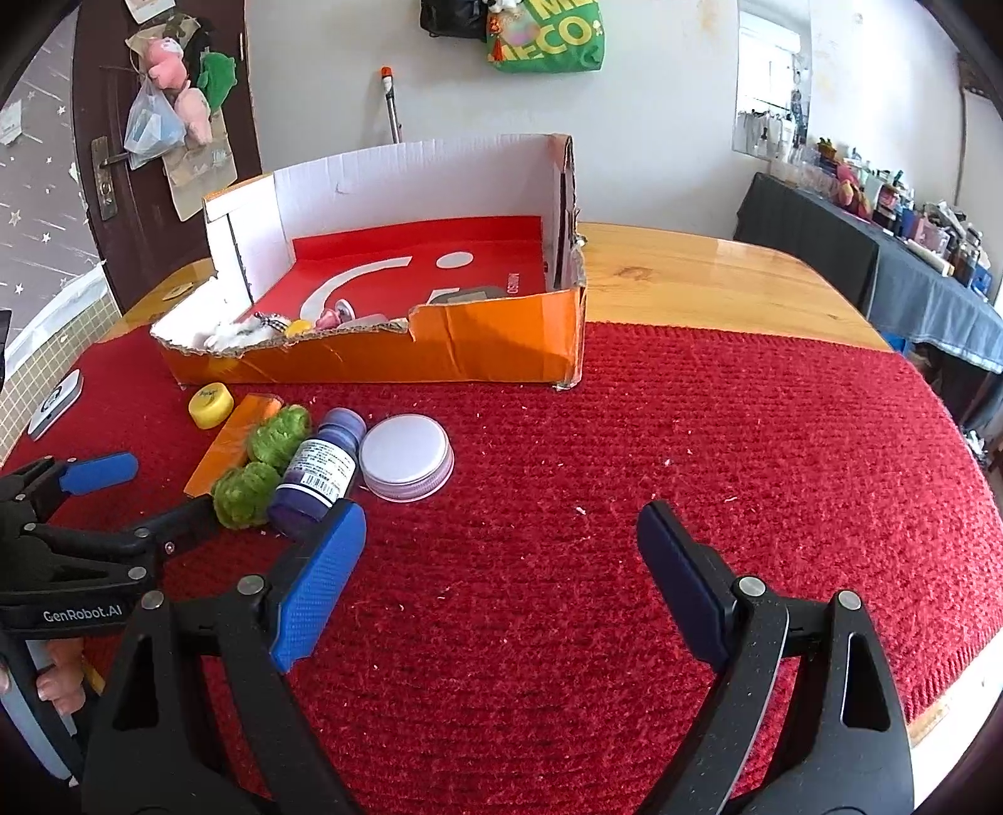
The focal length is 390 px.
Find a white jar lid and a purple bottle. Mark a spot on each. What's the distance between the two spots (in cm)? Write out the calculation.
White jar lid: pixel (408, 458), depth ≈ 14.9 cm
Purple bottle: pixel (320, 471), depth ≈ 13.0 cm
Gap in the image plane ≈ 3.0 cm
Depth gap = 14.9 - 13.0 = 1.9 cm
Total distance = √(gap in the image plane² + depth gap²) = √(3.0² + 1.9²) = 3.6 cm
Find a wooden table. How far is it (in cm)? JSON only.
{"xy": [721, 276], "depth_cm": 31.2}
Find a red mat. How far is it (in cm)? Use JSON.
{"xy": [627, 439], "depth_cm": 16.7}
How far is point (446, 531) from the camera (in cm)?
13.7
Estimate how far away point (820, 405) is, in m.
0.17
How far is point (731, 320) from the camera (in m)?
0.25
